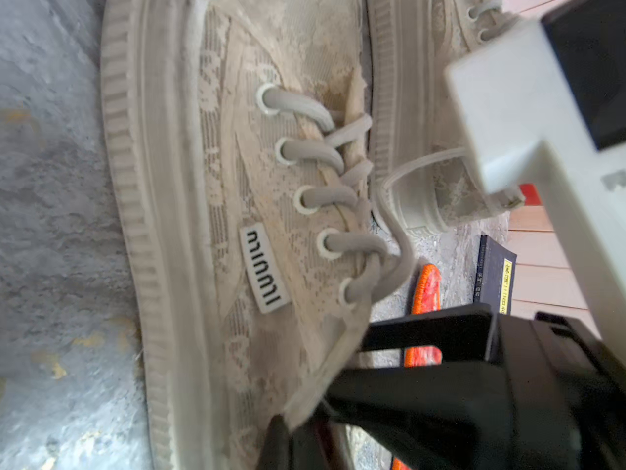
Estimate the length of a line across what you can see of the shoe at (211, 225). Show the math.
Actual size ≈ 7.7 cm
Edge pixels: (125, 238), (367, 202)
Apparent size = √((367 − 125)² + (238 − 202)²) = 245 px
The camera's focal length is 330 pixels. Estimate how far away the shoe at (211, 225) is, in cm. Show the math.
Distance = focal length × actual size / apparent size = 330 × 7.7 / 245 = 10.4 cm
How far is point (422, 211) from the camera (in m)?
0.222
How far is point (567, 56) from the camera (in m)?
0.070
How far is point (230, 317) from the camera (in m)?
0.095
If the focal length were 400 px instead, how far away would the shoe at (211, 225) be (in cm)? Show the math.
Distance = focal length × actual size / apparent size = 400 × 7.7 / 245 = 12.6 cm
